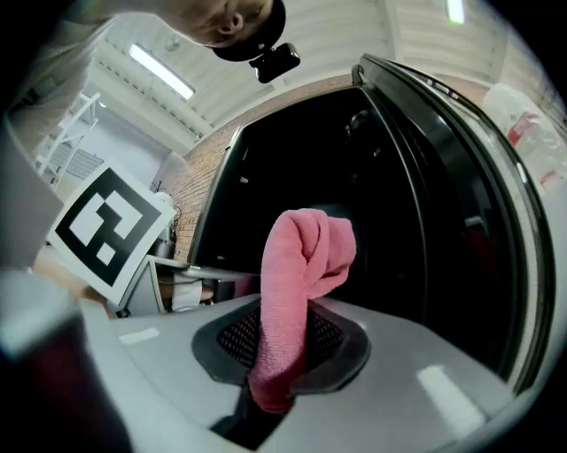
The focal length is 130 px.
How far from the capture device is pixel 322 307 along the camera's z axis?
0.246 ft

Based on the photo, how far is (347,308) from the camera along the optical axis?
69 mm

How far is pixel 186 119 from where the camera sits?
166.3 cm

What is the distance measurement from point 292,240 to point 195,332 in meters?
0.076

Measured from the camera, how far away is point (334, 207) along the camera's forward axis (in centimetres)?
45.0

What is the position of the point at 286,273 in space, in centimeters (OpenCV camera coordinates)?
(0.1, 2.9, 8.2)

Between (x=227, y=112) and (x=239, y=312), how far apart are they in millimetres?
2672

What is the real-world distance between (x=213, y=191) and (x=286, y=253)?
0.258m

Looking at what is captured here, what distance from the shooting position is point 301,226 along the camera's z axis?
0.097 metres

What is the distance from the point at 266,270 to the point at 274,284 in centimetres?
1.1

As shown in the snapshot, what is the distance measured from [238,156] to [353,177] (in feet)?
1.057

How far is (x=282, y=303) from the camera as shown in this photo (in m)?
0.074

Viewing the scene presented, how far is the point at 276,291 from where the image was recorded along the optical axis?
77 millimetres

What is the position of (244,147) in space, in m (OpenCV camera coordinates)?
(-0.116, -0.228, 0.338)

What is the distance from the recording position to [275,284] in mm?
79

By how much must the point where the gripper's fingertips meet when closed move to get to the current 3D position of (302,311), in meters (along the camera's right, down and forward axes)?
(0.018, 0.000, -0.031)

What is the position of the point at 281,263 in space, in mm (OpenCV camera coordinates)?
(-2, 23, 84)

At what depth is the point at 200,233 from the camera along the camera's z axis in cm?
23.7

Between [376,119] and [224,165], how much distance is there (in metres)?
0.317
